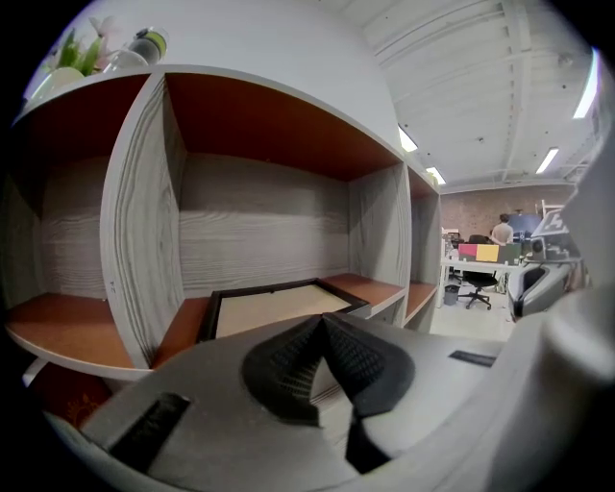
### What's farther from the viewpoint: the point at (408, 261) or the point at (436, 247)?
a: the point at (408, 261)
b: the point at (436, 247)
b

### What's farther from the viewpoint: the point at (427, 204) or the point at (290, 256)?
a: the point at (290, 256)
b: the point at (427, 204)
b

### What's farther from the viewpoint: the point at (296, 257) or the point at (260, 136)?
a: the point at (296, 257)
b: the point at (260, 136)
a

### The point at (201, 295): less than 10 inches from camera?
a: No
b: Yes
b

